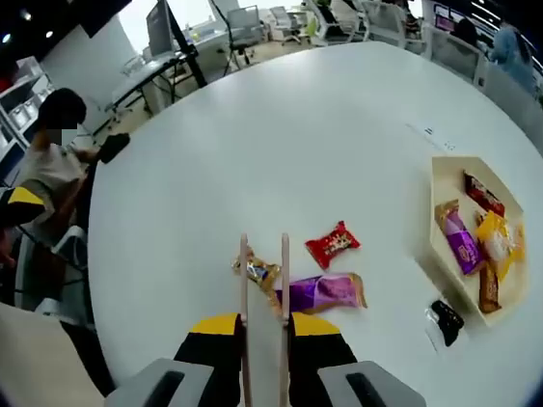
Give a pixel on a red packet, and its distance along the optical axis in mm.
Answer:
[332,244], 173 mm

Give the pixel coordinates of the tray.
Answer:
(452, 174)

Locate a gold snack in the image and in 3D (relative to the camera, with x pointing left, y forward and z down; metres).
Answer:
[259,269], at (0.010, 0.177, 0.059)

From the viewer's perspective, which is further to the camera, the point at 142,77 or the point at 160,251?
the point at 142,77

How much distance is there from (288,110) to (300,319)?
0.32 m

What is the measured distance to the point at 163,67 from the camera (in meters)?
0.46

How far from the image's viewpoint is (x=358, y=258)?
0.17 metres

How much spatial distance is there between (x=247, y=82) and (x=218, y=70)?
2057mm

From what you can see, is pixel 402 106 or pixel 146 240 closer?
pixel 146 240

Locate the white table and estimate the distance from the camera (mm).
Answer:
[243,135], 301 mm

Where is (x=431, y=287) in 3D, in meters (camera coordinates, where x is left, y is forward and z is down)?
(-0.155, 0.139, 0.077)

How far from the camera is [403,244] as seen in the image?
16.9 cm

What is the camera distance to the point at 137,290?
0.623 feet

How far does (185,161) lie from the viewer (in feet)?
0.97

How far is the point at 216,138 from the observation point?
311 mm

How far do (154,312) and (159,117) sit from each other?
0.46 metres

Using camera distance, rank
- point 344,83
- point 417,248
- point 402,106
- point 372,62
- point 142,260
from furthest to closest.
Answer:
point 372,62 → point 344,83 → point 402,106 → point 142,260 → point 417,248

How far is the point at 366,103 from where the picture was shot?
304mm

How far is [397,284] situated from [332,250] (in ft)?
0.24

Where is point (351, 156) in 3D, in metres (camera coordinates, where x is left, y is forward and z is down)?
(-0.101, 0.240, -0.060)

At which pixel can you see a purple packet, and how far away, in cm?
(325,291), 14.1 cm

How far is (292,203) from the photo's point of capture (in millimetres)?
217
